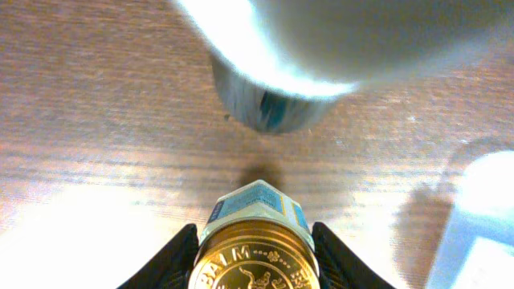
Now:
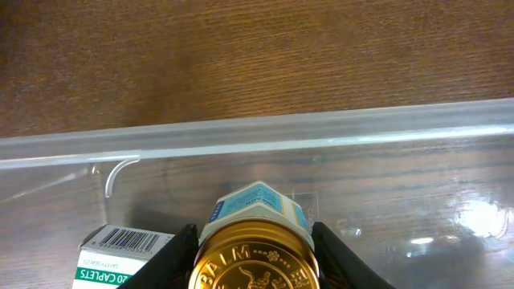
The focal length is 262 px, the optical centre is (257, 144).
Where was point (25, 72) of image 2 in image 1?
[427, 30]
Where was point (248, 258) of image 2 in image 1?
moved
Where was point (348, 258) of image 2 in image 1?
on the gripper
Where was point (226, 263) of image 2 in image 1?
moved
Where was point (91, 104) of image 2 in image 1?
[491, 92]
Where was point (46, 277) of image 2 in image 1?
hidden
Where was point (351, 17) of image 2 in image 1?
out of view
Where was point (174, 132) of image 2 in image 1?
out of view
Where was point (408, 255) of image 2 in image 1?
out of view
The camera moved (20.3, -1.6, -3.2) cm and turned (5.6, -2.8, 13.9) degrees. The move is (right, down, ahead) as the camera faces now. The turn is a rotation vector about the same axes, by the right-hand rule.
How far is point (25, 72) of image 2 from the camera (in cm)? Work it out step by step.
Same point in image 1: (427, 30)
Lens distortion: small
Without the rotation = (427, 30) rotated by (-5.6, 2.8, -13.9) degrees = (408, 18)
Shift in x = 408 - 25 = 383 px
Pixels from centre = 408 - 257 = 151 px
Depth = (focal length · move right - pixels from centre · move ahead) / shift = (262 · 20.3 - 151 · (-3.2)) / 383 = (5318.6 - (-483.2)) / 383 = 5801.8 / 383 = 15.1 cm
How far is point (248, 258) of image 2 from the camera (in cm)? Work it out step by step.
Same point in image 1: it moved, so can't triangulate
Depth by eye ≈ 7.1 cm
